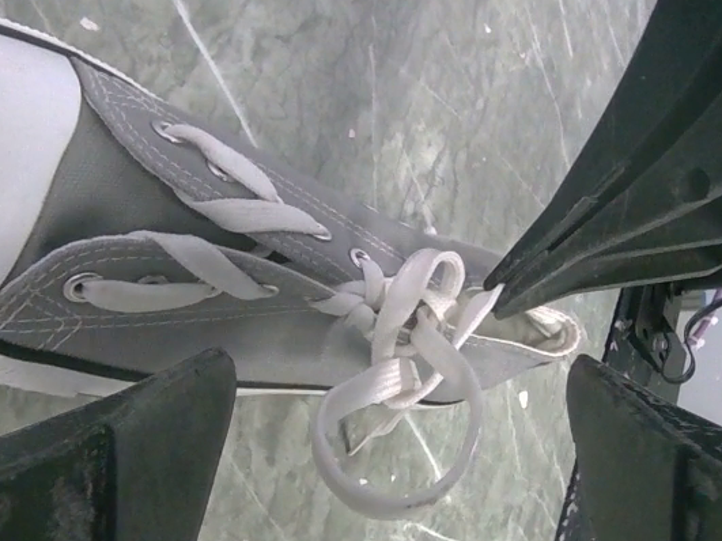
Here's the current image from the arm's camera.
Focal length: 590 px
**Is the spot at pixel (2, 171) less than 8 cm from the camera? Write 1 for yes and 0 for no.**
0

**am i right that the spot at pixel (566, 83) is further from camera than the spot at pixel (249, 204)
Write 1 for yes and 0 for no.**
1

**Tell me how far into the scene the spot at pixel (528, 200) sits, measured from the camera. Reply in plain English.**
From the viewpoint of this photo, the spot at pixel (528, 200) is 35.4 cm away.

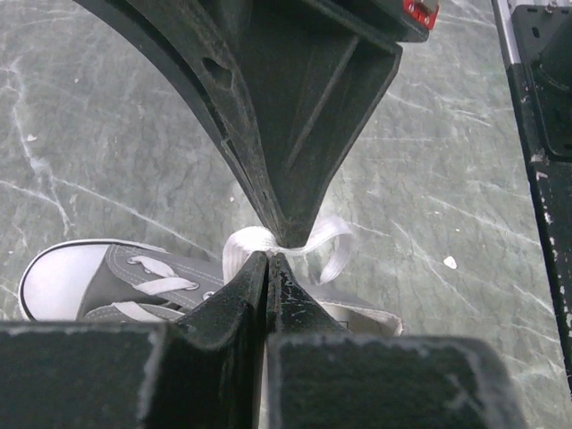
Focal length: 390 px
**Is the spot at pixel (478, 265) less than 45 cm from the camera? Write 1 for yes and 0 for no.**
1

**am i right that the spot at pixel (354, 361) is further from camera than the spot at pixel (545, 330)
Write 1 for yes and 0 for no.**
0

**Tell me how far into the scene the spot at pixel (544, 100) sits, measured from the camera. Reply in plain English.**
From the viewpoint of this photo, the spot at pixel (544, 100) is 35.2 cm away.

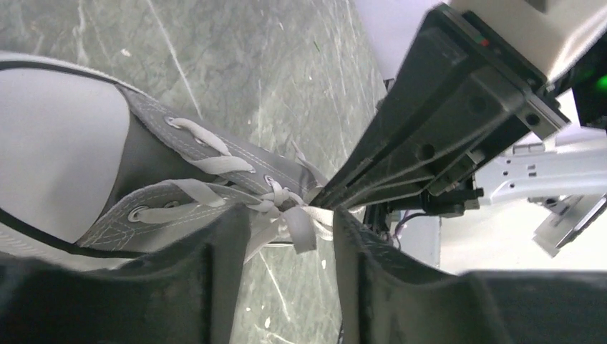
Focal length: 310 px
**Is the spot at pixel (49, 83) less than 6 cm from the camera? Write 1 for yes and 0 for no.**
0

**am i right that the spot at pixel (194, 170) is further from camera than the spot at pixel (350, 206)
Write 1 for yes and 0 for no.**
0

**Tell me how far into the scene the spot at pixel (409, 18) sits, measured from the camera. Reply in plain English.**
From the viewpoint of this photo, the spot at pixel (409, 18) is 57.0 cm away.

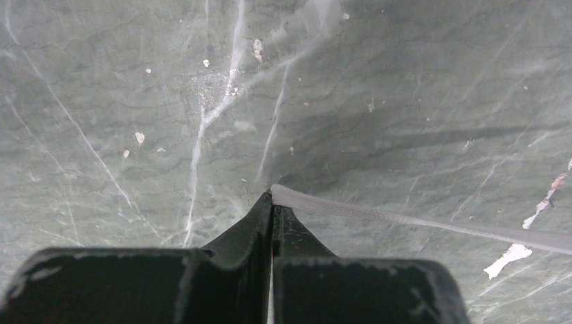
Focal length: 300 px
**Is the spot at pixel (554, 227) less than 7 cm from the camera? Write 1 for yes and 0 for no.**
0

**am i right that the spot at pixel (385, 51) is further from camera than the spot at pixel (539, 264)
Write 1 for yes and 0 for no.**
0

**Tell me how far into the scene the spot at pixel (253, 256) sits, measured from the camera. Reply in plain English.**
From the viewpoint of this photo, the spot at pixel (253, 256) is 7.4 cm away.

